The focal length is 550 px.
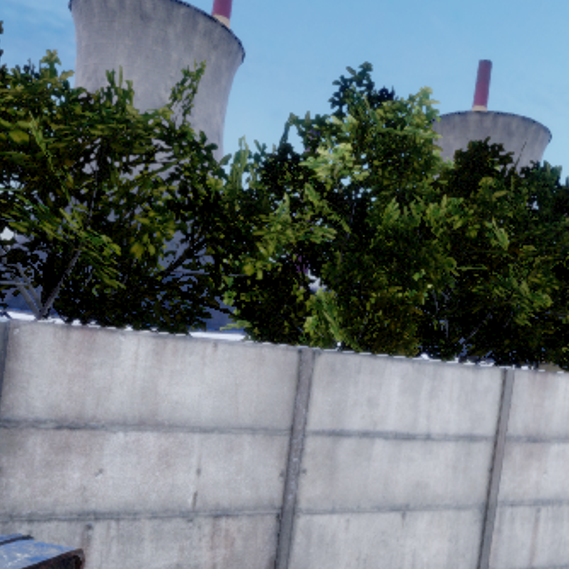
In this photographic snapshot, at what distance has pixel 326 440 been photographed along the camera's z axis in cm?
610

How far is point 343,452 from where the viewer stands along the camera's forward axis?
615 cm

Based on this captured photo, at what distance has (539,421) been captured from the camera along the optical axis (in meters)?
6.94

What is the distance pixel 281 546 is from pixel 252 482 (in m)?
0.80

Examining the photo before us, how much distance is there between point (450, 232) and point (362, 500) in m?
6.10

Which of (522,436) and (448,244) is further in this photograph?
(448,244)

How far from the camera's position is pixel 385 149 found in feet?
27.4

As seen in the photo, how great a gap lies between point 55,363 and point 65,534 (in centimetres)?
164

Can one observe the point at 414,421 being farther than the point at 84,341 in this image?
Yes

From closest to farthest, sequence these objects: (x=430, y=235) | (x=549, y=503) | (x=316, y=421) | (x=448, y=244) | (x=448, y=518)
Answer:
(x=316, y=421), (x=448, y=518), (x=549, y=503), (x=448, y=244), (x=430, y=235)

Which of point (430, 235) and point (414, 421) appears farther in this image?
point (430, 235)

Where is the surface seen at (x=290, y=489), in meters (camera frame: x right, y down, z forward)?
(0.10, 2.30, 5.98)

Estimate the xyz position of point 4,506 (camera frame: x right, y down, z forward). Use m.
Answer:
(-2.52, 2.07, 5.36)

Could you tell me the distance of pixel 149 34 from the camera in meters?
79.8

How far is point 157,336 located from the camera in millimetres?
5722

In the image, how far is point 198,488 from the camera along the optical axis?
5.79 m

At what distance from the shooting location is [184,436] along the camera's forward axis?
5767 mm

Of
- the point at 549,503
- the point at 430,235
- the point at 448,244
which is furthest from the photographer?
the point at 430,235

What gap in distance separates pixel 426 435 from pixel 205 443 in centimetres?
264

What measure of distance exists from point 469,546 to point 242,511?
3.06 meters

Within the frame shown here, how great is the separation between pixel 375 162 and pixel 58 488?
5929 millimetres

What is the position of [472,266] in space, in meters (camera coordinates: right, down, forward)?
(3.86, -0.35, 10.65)

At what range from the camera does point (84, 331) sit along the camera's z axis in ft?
18.2
